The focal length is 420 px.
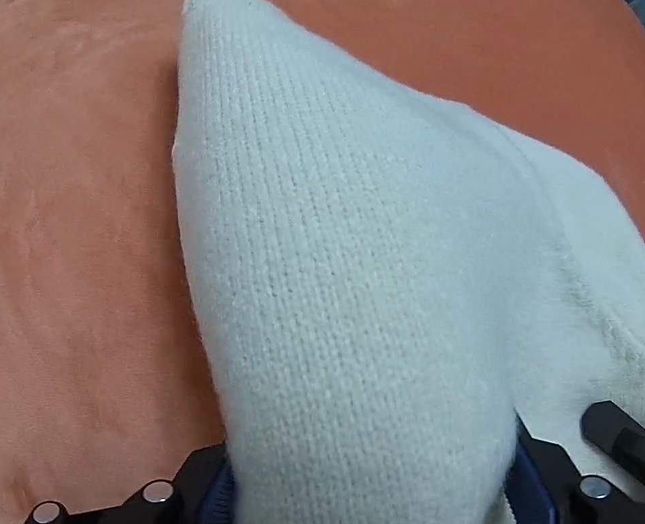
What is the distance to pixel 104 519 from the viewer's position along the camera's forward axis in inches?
2.63

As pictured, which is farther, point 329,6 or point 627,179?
point 627,179

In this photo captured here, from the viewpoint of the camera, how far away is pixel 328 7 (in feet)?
0.949

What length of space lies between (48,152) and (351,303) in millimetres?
189

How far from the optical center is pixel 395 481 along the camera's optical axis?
8.0 centimetres

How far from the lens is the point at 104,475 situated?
15.0 centimetres

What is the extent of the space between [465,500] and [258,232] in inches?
3.22

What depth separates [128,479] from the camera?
0.503 ft

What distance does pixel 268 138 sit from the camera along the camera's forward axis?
0.116 m

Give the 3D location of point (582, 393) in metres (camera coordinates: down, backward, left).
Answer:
(0.061, -0.167, -0.124)

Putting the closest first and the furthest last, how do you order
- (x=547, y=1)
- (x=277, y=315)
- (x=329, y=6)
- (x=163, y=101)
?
(x=277, y=315) < (x=163, y=101) < (x=329, y=6) < (x=547, y=1)

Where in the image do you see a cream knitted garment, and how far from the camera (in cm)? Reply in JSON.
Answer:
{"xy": [376, 299], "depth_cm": 9.7}

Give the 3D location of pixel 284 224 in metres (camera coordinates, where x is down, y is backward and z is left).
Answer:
(-0.010, -0.105, 0.010)

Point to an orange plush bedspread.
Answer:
(4, 198)

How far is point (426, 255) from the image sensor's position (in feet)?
0.349

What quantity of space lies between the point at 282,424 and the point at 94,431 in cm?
12.1

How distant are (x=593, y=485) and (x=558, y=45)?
570 millimetres

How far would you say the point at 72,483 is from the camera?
143mm

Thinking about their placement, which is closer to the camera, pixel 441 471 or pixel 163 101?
pixel 441 471
